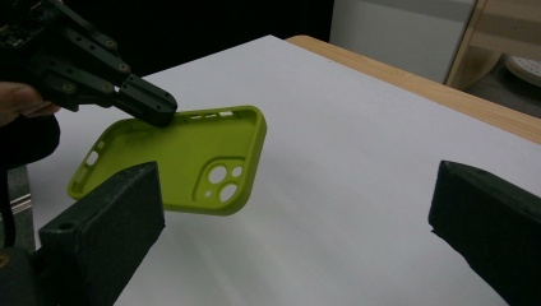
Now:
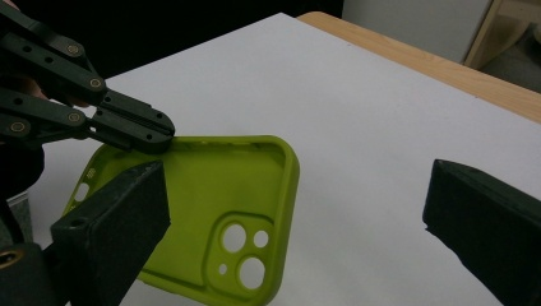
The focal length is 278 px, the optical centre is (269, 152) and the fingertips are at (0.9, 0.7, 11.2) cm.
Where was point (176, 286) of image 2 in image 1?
[171, 205]
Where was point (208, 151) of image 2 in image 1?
[201, 121]
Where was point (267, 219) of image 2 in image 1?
[241, 159]
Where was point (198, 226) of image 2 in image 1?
[188, 172]
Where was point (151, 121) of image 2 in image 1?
[160, 97]
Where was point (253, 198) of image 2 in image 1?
[233, 146]
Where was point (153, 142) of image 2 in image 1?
[161, 111]
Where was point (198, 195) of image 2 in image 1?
[189, 150]
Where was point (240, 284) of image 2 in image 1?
[219, 200]
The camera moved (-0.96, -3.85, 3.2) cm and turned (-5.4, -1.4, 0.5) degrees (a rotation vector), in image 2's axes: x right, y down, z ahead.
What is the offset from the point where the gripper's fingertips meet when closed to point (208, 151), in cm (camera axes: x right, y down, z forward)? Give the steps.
Same point in image 1: (201, 121)
Lens distortion: small
With the camera's turn undone = (201, 121) rotated by (5.4, 1.4, -0.5) degrees = (207, 95)
Disparity in y = 95 - 151 = -56 px
Pixels from centre = 95 - 152 = -57 px
Depth = (focal length * move down - pixels from centre * move ahead) / disparity = (278 * (-3.85) - (-57) * 3.2) / (-56) = (-1070.3 - (-182.4)) / (-56) = -887.9 / (-56) = 15.9 cm
Right of the camera = (x - centre x) * depth / focal length = (208 - 269) * 15.9 / 278 = -3.5 cm
Down from the camera = (y - centre y) * depth / focal length = (151 - 152) * 15.9 / 278 = -0.1 cm
From the fingertips = (right, down, depth) - fingertips = (-3.5, -0.1, 15.9) - (0.9, 0.7, 11.2) = (-4.4, -0.8, 4.7) cm
Between the fingers? no
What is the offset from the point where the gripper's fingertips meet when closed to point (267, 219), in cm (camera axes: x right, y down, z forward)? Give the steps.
Same point in image 1: (241, 159)
Lens distortion: small
With the camera's turn undone = (241, 159) rotated by (5.4, 1.4, -0.5) degrees = (248, 133)
Disparity in y = 133 - 219 = -86 px
Pixels from centre = 133 - 152 = -19 px
Depth = (focal length * move down - pixels from centre * move ahead) / disparity = (278 * (-3.85) - (-19) * 3.2) / (-86) = (-1070.3 - (-60.8)) / (-86) = -1009.5 / (-86) = 11.7 cm
Right of the camera = (x - centre x) * depth / focal length = (267 - 269) * 11.7 / 278 = -0.1 cm
Down from the camera = (y - centre y) * depth / focal length = (219 - 152) * 11.7 / 278 = 2.8 cm
From the fingertips = (right, down, depth) - fingertips = (-0.1, 2.8, 11.7) - (0.9, 0.7, 11.2) = (-1.0, 2.1, 0.5) cm
Between the fingers? no
